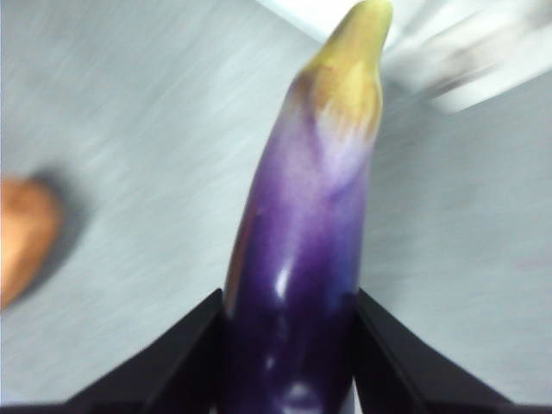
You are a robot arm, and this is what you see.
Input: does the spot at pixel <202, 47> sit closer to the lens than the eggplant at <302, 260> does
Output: no
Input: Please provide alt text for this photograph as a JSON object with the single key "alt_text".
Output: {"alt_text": "A glossy object at a black gripper, above a blurred grey surface with a rounded orange-brown item at the left edge."}
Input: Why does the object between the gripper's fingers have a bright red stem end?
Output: The stem end is not red but yellowish-green.
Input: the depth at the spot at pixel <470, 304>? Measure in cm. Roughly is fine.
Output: The depth is 29 centimetres.
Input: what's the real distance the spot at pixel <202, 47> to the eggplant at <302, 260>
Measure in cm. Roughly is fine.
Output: Around 22 centimetres, point to point.
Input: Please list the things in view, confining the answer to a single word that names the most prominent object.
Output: Eggplant
